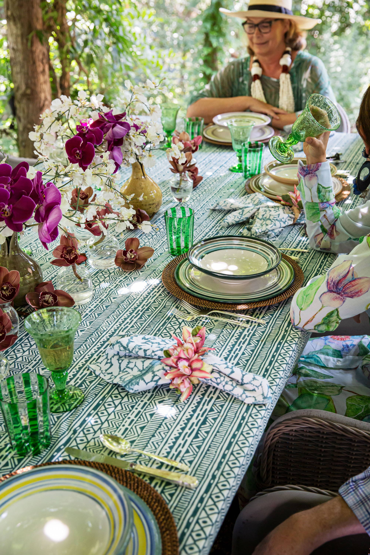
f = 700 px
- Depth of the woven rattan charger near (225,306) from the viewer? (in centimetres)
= 154.6
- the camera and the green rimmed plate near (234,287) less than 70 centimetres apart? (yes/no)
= no
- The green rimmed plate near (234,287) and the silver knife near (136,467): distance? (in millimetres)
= 558
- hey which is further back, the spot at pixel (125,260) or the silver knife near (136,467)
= spot at pixel (125,260)
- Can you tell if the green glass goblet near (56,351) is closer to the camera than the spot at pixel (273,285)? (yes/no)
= yes
